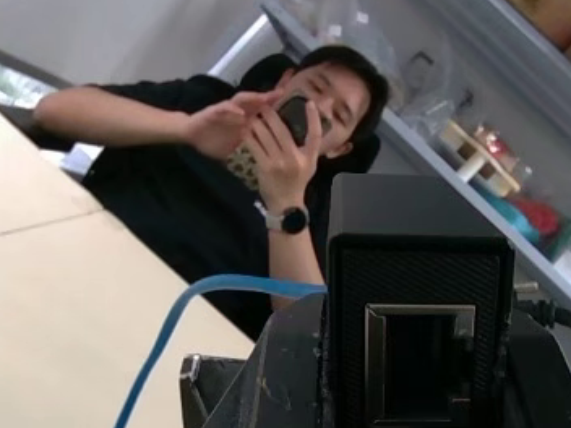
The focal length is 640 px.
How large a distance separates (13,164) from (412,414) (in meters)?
0.66

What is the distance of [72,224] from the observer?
2.125 feet

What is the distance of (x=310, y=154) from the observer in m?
0.87

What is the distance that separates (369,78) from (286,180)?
392mm

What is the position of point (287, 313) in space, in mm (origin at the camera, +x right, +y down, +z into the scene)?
(0, 14, 88)

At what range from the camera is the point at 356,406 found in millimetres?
70

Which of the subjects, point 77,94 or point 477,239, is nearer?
point 477,239

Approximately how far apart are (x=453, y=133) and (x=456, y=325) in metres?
1.61

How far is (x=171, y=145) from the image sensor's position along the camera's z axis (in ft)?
3.37

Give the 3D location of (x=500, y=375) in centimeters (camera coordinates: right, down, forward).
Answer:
(2.4, 1.8, 7.0)

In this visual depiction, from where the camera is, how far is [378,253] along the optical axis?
70mm

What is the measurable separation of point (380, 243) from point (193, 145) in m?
0.95

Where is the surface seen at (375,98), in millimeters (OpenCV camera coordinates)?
(165, -210, 1183)

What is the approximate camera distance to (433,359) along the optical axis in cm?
7.0

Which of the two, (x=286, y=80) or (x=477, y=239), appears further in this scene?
(x=286, y=80)

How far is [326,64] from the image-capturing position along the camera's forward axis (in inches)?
45.90

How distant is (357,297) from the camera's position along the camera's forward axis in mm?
70

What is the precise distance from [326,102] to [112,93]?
35.8 centimetres

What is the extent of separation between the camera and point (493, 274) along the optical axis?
0.07m
